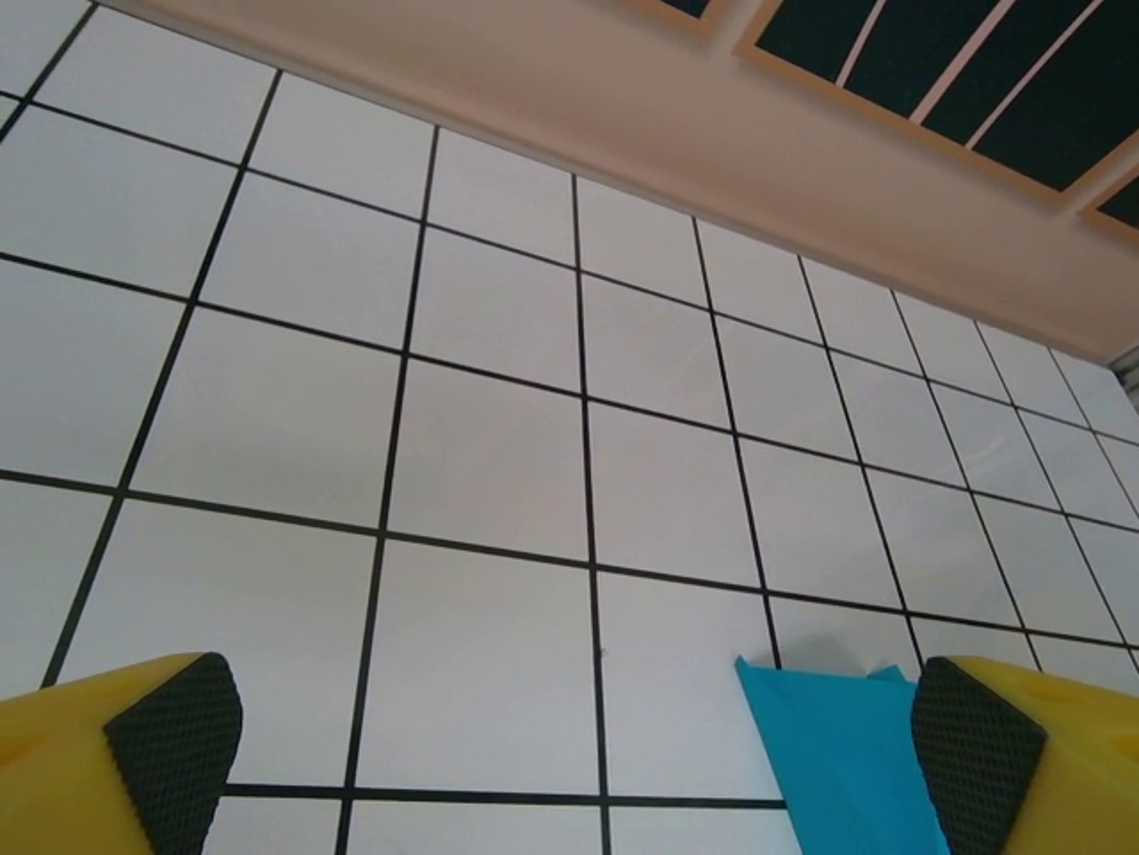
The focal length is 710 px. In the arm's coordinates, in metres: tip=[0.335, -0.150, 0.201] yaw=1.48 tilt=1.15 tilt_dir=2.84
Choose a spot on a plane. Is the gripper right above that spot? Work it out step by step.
Plane: at (837, 757)
Spot straight below the gripper: (332, 843)
Offset right in the image ≈ 0.217 m
Offset up in the image ≈ 0.043 m
Image right, in the arm's axes = (cos(yaw), sin(yaw)) = (cos(1.48), sin(1.48)) = (0.091, 0.996)
Image up, in the arm's axes = (-sin(yaw), cos(yaw)) = (-0.996, 0.091)
Move = offset right · image right + offset up · image up = 0.217 · (0.091, 0.996) + 0.043 · (-0.996, 0.091) = (-0.023, 0.220) m
Target = tip + move = (0.335, -0.150) + (-0.023, 0.220) = (0.312, 0.070) m
Length of the move = √((-0.023)² + 0.220²) = 0.221 m
Lined up (within 0.02 m)? 0.221 ≥ 0.02, so no
